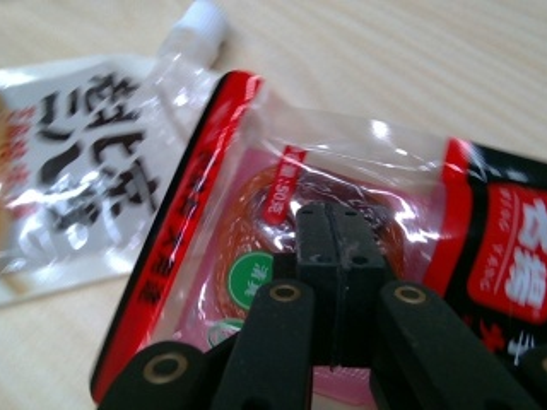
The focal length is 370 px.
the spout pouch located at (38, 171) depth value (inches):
5
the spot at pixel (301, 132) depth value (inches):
5
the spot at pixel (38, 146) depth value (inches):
5
